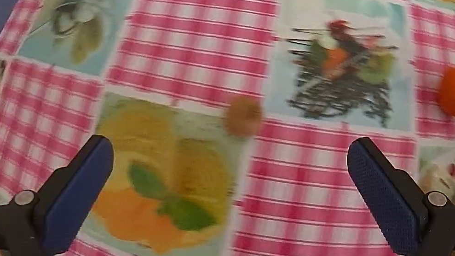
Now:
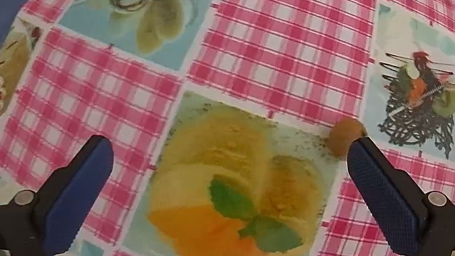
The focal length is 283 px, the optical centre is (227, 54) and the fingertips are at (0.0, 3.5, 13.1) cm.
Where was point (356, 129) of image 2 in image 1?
[261, 107]
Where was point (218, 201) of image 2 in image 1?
[136, 184]
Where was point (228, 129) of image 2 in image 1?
[140, 119]
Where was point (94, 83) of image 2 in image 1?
[42, 96]
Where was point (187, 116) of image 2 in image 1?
[108, 112]
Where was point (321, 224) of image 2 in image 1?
[233, 203]
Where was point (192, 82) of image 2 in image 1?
[110, 84]
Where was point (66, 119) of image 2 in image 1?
[26, 128]
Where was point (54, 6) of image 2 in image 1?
[14, 41]
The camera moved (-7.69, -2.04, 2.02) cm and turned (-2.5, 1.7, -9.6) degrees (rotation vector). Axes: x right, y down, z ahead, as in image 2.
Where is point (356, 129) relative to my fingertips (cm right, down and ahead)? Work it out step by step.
Match in image 1: (261, 107)
Lens distortion: too large to triangulate
Depth by eye ≈ 15.5 cm
Right of the camera ≈ 7.8 cm
Down from the camera ≈ 4.6 cm
Offset = (right, down, depth) − fingertips = (7.8, 4.6, 15.5) − (0.0, 3.5, 13.1) = (7.8, 1.1, 2.4) cm
Between the fingers? no
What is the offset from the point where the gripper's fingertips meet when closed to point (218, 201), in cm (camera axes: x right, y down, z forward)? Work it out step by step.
Match in image 1: (136, 184)
Lens distortion: too large to triangulate
Depth by eye ≈ 15.7 cm
Right of the camera ≈ -0.6 cm
Down from the camera ≈ 9.1 cm
Offset = (right, down, depth) − fingertips = (-0.6, 9.1, 15.7) − (0.0, 3.5, 13.1) = (-0.6, 5.6, 2.6) cm
Between the fingers? no
